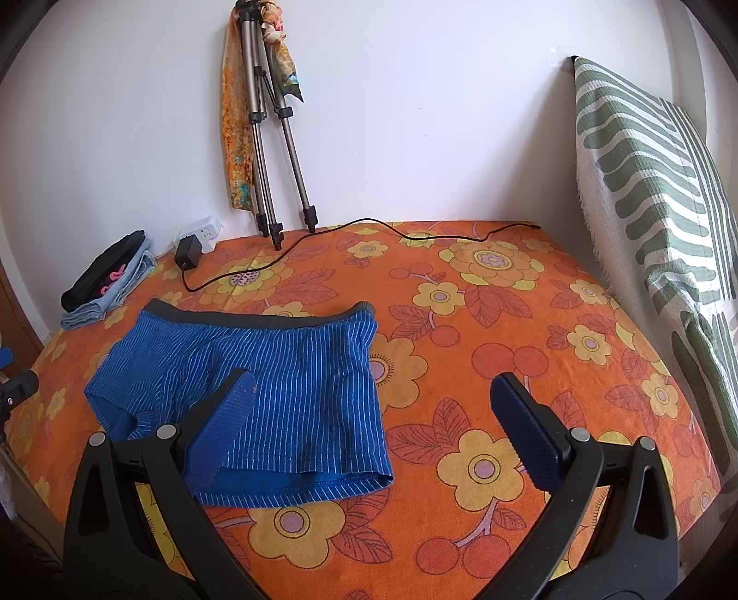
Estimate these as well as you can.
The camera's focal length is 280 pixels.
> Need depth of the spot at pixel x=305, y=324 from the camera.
32.0 centimeters
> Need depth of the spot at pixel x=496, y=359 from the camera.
26.2 centimeters
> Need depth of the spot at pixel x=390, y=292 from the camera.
37.1 centimeters
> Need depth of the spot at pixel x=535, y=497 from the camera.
14.1 centimeters
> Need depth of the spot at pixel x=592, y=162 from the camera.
34.8 centimeters
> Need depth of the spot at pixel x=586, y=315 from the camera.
29.9 centimeters
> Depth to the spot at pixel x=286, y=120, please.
43.1 centimeters
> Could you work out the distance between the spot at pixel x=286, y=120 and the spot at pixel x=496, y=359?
49.9 centimeters
